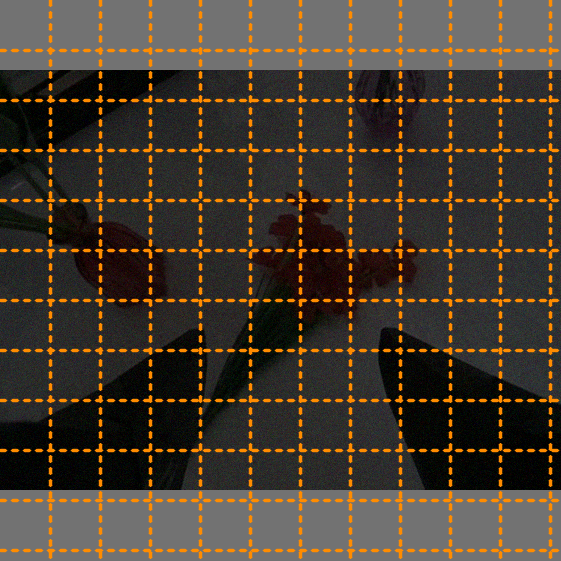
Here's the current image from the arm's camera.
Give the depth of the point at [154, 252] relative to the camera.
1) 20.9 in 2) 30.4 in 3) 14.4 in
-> 3)
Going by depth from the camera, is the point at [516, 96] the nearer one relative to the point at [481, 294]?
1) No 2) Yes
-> 1)
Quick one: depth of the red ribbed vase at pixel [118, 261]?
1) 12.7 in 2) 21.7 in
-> 1)
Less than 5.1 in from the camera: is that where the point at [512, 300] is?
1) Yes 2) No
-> 2)
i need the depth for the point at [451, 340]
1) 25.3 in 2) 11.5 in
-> 2)
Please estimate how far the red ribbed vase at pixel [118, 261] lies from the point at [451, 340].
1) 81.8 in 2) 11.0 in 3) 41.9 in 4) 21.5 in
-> 2)
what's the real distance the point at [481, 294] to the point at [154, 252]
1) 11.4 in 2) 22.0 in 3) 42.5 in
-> 1)
